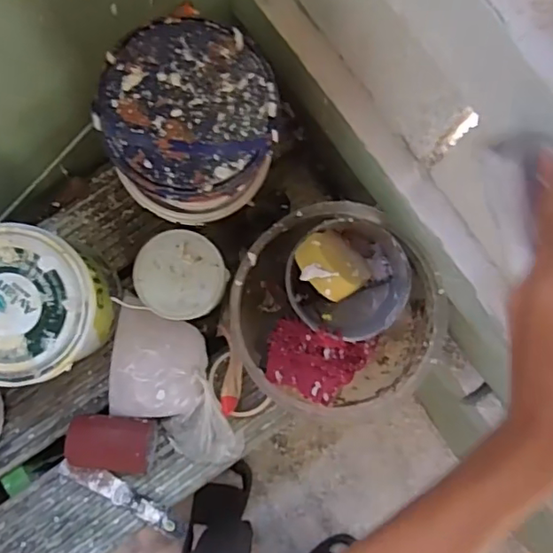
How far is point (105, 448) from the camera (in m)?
0.76
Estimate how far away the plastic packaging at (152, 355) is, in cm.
78.3
